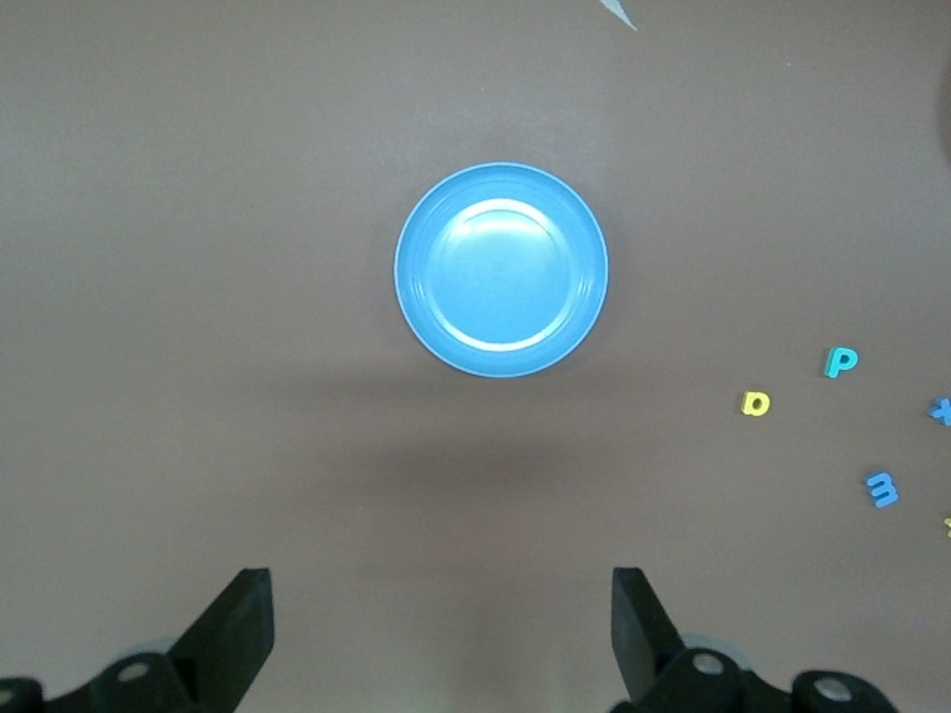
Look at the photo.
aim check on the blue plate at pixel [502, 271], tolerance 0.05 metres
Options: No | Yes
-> No
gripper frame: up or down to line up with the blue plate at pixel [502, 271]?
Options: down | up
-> up
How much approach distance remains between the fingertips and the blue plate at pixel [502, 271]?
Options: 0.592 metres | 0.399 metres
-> 0.399 metres
